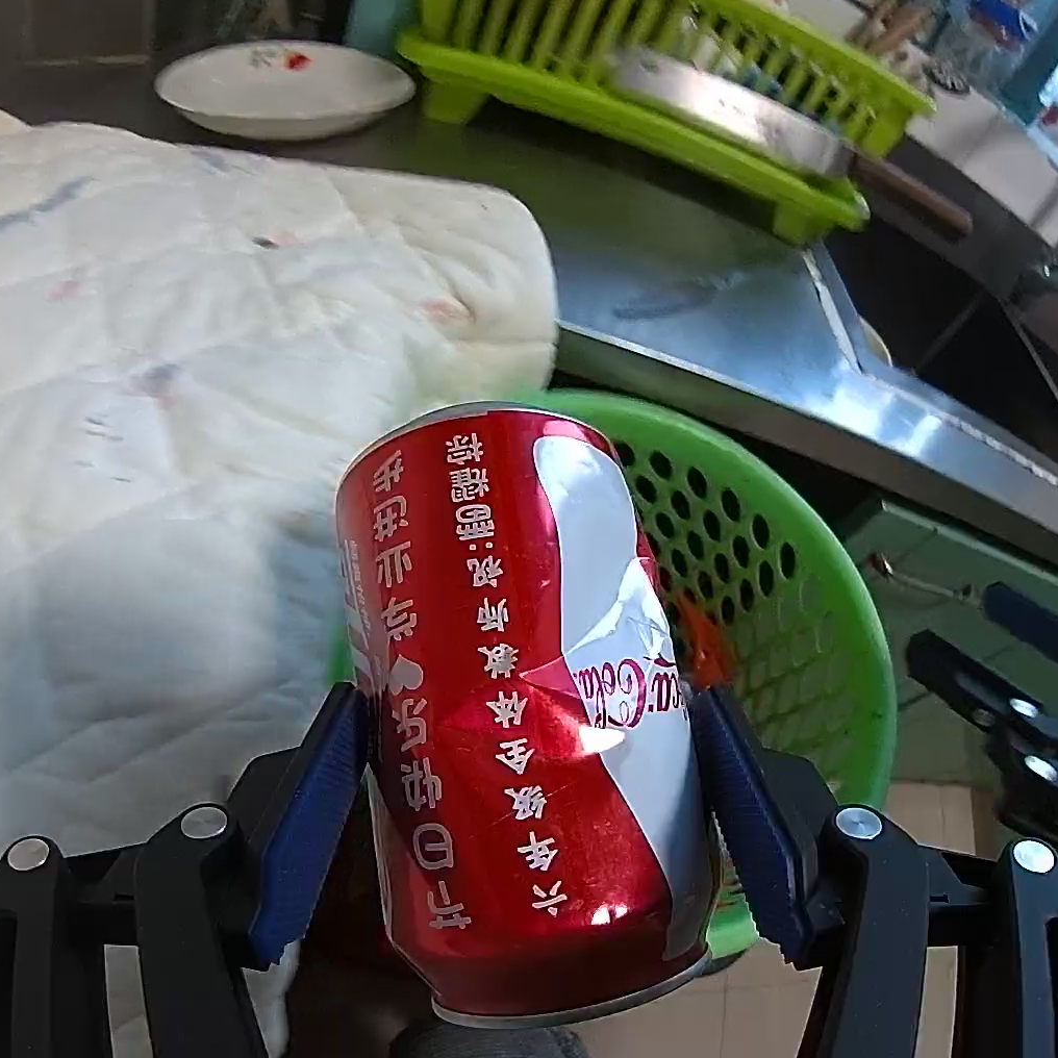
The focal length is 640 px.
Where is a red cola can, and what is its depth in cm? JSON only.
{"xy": [547, 861], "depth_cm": 8.3}
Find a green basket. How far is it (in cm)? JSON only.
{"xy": [732, 532], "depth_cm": 36.2}
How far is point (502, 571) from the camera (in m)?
0.101
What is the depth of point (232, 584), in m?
0.180
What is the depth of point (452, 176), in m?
0.365
